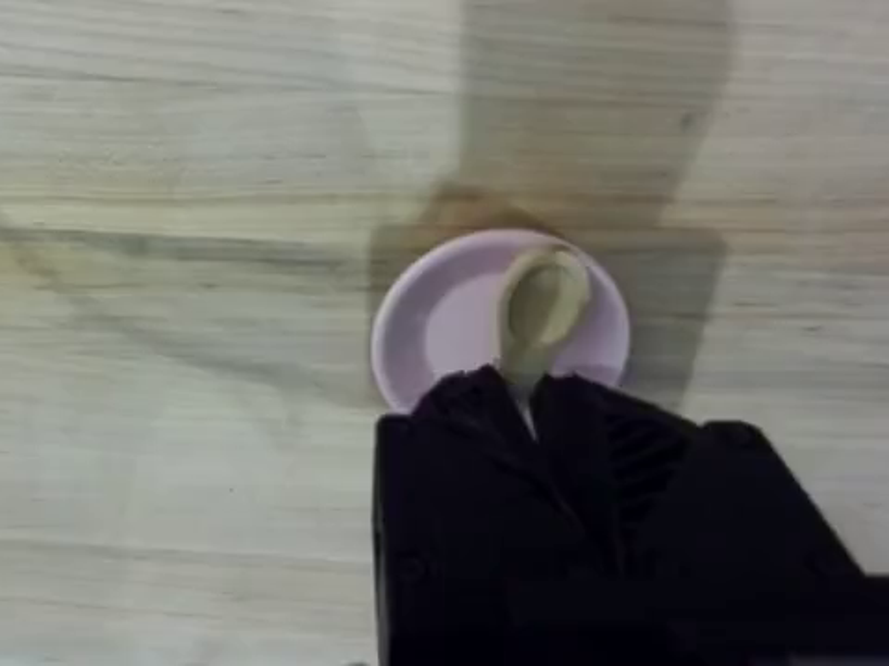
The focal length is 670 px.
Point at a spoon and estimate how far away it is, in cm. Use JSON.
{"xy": [545, 283], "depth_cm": 20.7}
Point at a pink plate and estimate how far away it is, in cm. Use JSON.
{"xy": [434, 335], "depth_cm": 21.5}
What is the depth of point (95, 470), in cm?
25.5
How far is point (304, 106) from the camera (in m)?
0.187
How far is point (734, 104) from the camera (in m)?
0.182
